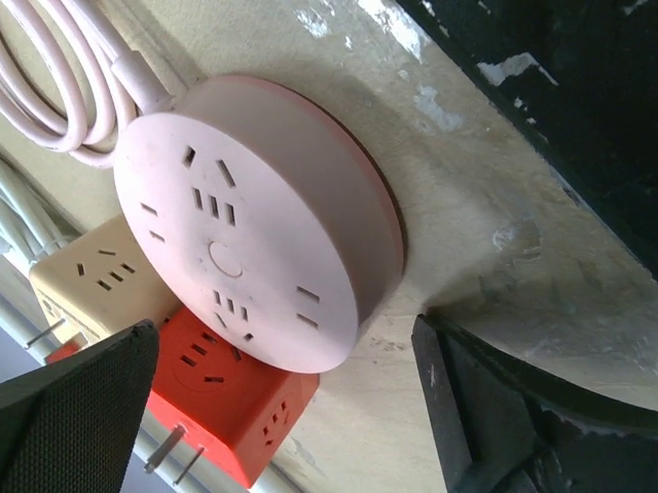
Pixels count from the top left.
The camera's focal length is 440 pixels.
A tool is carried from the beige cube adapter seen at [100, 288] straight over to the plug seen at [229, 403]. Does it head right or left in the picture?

Right

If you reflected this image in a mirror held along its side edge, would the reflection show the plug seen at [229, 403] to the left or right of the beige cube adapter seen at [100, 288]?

Left

